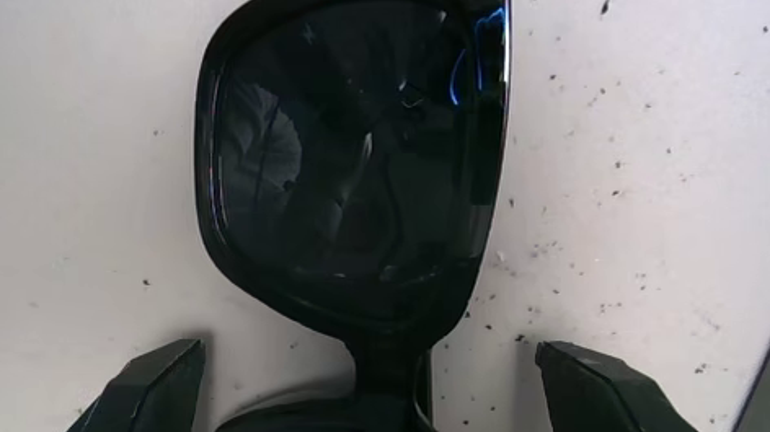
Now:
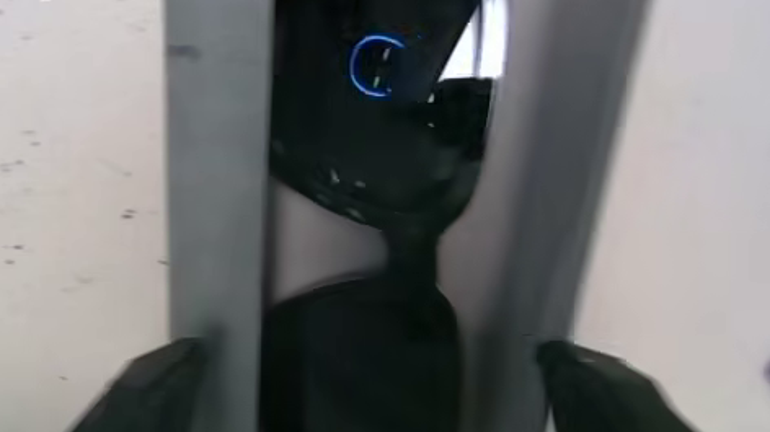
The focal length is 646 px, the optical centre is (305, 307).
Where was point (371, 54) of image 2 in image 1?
moved
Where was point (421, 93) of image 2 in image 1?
moved
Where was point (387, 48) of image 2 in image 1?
moved
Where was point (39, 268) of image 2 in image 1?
hidden
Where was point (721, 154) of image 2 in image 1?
out of view
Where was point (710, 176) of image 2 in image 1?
out of view
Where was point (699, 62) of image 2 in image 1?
out of view
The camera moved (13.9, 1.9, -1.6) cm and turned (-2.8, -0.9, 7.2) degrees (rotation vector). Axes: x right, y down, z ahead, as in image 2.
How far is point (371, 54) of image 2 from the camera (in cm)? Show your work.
Same point in image 1: it moved, so can't triangulate
Estimated depth ≈ 13.0 cm
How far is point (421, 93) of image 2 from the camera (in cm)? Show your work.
Same point in image 1: it moved, so can't triangulate
Estimated depth ≈ 13.1 cm
